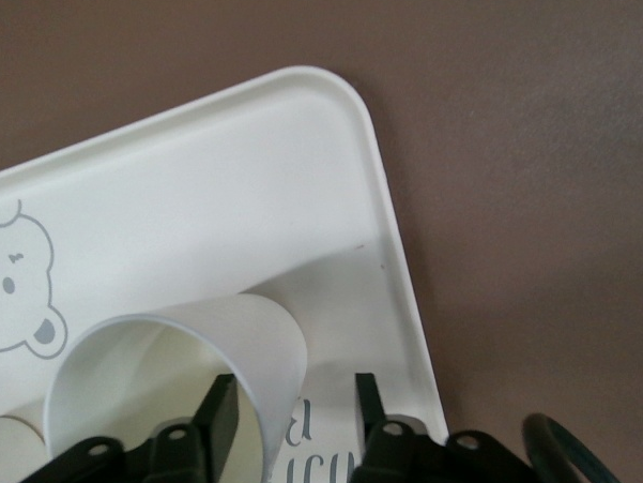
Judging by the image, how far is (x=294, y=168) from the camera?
193mm

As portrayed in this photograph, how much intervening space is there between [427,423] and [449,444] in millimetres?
88

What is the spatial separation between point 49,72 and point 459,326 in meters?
0.248

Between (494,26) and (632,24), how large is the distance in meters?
0.051

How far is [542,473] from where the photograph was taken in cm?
8.6

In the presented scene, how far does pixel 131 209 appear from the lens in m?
0.215

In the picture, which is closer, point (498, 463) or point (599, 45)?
point (498, 463)

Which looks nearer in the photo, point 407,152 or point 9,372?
point 407,152

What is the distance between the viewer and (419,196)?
0.184m

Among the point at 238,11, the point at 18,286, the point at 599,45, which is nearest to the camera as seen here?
the point at 599,45

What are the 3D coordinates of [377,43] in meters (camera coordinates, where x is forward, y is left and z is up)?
(0.184, -0.025, 0.088)

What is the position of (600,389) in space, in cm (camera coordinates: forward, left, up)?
(17.3, -11.8, -6.3)

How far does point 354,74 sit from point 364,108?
0.021 metres

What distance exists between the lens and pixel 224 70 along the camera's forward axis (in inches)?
7.87

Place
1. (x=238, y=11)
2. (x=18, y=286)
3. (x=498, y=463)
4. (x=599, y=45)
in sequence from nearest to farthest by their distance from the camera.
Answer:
(x=498, y=463) → (x=599, y=45) → (x=238, y=11) → (x=18, y=286)

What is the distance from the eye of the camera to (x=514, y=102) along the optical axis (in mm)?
173

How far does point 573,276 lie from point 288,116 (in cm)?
14.3

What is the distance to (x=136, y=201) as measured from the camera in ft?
0.703

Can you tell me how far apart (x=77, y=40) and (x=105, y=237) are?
0.343 feet

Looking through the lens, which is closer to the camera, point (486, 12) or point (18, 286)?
point (486, 12)

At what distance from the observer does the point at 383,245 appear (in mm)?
186

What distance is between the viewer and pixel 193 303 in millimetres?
184

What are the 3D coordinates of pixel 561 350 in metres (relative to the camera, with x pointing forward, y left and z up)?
(0.176, -0.103, -0.047)
